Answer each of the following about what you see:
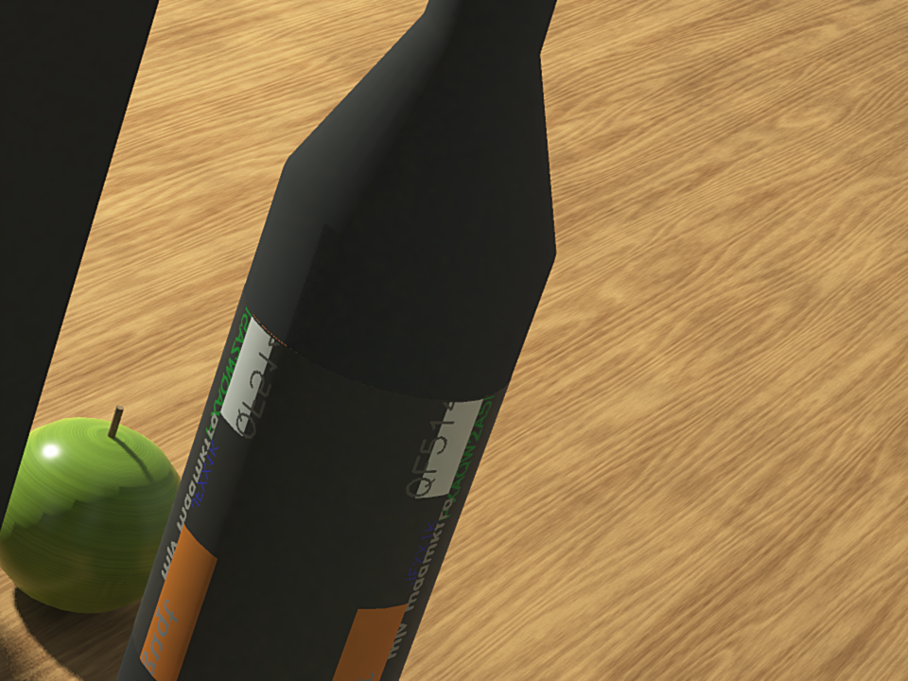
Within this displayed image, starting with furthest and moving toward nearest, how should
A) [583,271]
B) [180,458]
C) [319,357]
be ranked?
[583,271] → [180,458] → [319,357]

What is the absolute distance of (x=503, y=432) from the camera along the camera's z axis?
111.9 cm

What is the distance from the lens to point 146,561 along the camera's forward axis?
2.899ft

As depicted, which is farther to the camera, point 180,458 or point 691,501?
point 691,501

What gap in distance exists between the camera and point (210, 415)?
2.598ft

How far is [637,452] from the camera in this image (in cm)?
114.2

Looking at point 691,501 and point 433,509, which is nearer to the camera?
point 433,509

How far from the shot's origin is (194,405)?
1.056m

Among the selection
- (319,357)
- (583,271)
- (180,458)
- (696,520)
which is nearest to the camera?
(319,357)

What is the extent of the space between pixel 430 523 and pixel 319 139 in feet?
0.354

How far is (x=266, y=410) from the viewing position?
0.770m

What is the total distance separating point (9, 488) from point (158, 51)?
0.791 meters

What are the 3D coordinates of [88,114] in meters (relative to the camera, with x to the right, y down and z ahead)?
(-0.069, -0.043, 0.558)

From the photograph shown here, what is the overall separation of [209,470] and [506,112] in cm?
12.9

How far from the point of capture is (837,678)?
1028mm

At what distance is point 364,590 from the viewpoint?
0.787 meters

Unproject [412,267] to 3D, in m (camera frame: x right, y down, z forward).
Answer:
(-0.010, -0.019, 0.744)

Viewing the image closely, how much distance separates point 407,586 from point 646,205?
62.0cm

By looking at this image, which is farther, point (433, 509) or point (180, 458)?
point (180, 458)

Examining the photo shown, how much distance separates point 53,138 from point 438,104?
201 mm

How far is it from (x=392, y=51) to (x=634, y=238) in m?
0.598

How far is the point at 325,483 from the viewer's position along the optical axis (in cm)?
77.0

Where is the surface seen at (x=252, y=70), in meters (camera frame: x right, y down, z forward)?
(-0.095, -0.127, 1.384)
